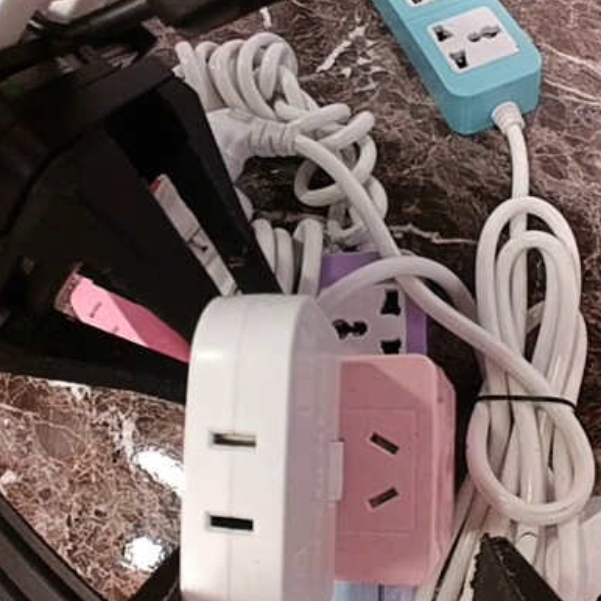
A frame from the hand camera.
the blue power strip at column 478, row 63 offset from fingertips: Right by 5.9 cm, up by 8.6 cm, forward by 18.2 cm.
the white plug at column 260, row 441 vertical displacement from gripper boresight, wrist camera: Up by 3.5 cm.
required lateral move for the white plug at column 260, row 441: Left.
